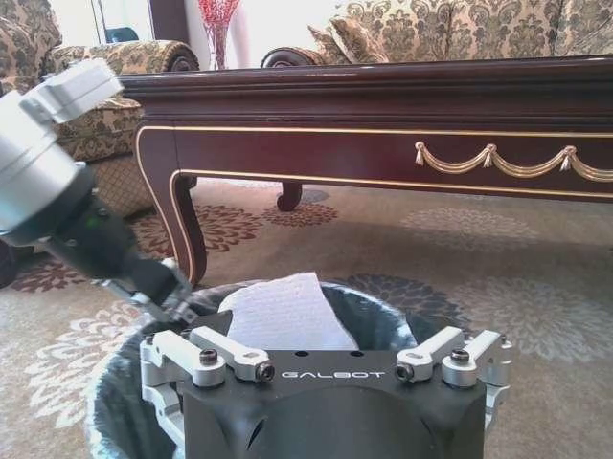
Question: Tell me the distance from the viewpoint to the surface at (x=407, y=30).
Answer: 209.9 cm

Question: Please identify which of the surface at (x=327, y=54) and the surface at (x=397, y=326) is nearest the camera.
Answer: The surface at (x=397, y=326)

Question: How far off is the surface at (x=34, y=400) from whoever took this picture?
Answer: 62.0 cm

Question: Please tell me whether the surface at (x=74, y=104) or the surface at (x=540, y=285) is farther from the camera.
Answer: The surface at (x=540, y=285)

Question: Estimate the distance from the camera to the surface at (x=467, y=25).
Answer: 202.5 cm

Question: How far is the surface at (x=407, y=30) from the surface at (x=74, y=104)?
Answer: 226.3 cm

Question: how far between the surface at (x=397, y=326) and the surface at (x=34, y=400)
Answer: 65.3 cm

